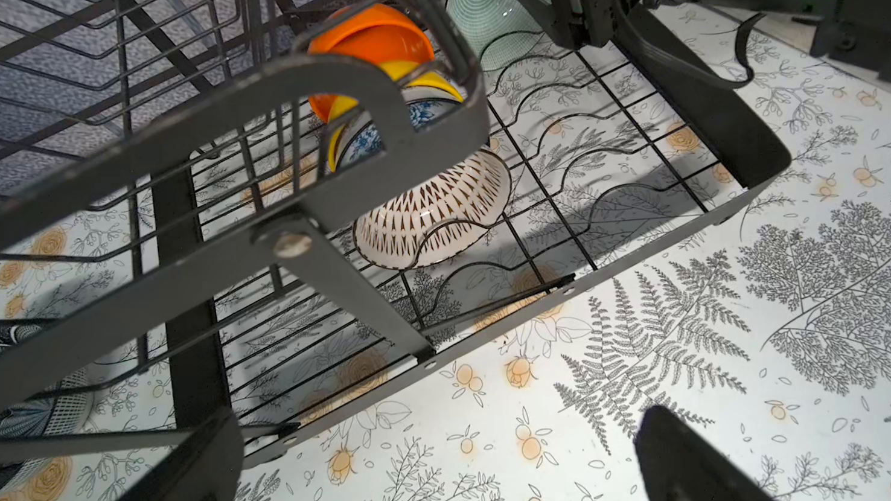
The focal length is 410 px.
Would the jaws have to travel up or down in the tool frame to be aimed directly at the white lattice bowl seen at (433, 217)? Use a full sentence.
In the tool frame, the vertical direction toward the white lattice bowl seen at (433, 217) is down.
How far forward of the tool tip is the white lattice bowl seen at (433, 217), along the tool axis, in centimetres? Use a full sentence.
The approach-axis offset between the TCP and the white lattice bowl seen at (433, 217) is 21.8 centimetres.
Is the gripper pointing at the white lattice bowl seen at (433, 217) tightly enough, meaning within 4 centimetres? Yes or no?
no
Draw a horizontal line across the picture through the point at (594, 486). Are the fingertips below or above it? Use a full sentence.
The fingertips appear above the point at (594, 486) in the picture.
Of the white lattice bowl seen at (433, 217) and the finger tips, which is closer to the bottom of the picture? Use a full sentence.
The finger tips are nearer the bottom of the picture than the white lattice bowl seen at (433, 217).
